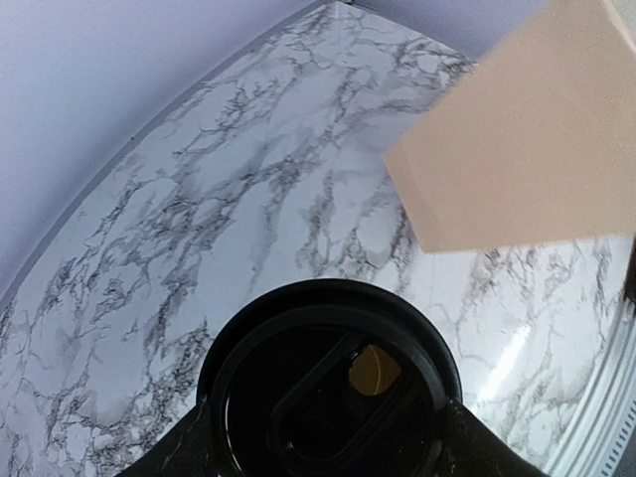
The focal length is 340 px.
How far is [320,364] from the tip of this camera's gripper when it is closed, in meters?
0.018

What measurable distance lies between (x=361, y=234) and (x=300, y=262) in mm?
76

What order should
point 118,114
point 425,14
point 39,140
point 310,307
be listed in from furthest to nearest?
point 425,14 > point 118,114 > point 39,140 > point 310,307

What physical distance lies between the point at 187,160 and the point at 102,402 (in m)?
0.335

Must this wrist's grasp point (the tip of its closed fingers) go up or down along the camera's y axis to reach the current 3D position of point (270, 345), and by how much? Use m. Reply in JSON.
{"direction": "up", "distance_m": 0.024}

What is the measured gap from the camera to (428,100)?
45.6cm

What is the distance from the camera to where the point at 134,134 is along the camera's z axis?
0.449 meters

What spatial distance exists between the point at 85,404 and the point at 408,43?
739 millimetres

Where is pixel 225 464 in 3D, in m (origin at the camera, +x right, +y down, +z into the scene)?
(-0.029, 0.064, 0.081)

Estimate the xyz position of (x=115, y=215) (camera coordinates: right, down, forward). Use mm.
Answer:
(-286, -41, 399)

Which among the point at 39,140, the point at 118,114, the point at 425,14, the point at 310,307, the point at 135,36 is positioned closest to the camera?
the point at 310,307

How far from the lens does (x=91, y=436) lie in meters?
0.295

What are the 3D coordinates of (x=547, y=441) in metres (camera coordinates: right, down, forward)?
(0.259, 0.228, 0.284)

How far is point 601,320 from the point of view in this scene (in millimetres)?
331

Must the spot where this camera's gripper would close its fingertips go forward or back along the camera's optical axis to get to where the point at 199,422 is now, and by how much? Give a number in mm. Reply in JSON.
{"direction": "back", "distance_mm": 17}

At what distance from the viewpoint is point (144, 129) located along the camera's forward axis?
0.451m

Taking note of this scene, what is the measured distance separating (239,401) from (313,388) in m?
0.023

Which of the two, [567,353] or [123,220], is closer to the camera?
[567,353]

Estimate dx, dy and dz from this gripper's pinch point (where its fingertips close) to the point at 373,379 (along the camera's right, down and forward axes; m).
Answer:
(0.013, -0.014, 0.000)

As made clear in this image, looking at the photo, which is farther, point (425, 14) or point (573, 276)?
point (425, 14)

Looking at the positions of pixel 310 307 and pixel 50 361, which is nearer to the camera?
pixel 310 307

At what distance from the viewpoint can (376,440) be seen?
0.287ft

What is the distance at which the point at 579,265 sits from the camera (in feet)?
1.178

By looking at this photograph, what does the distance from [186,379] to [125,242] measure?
0.192 m

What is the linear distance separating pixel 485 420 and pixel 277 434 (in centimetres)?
31.1

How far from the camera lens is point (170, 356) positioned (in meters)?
0.334

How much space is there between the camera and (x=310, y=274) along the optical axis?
36.5cm
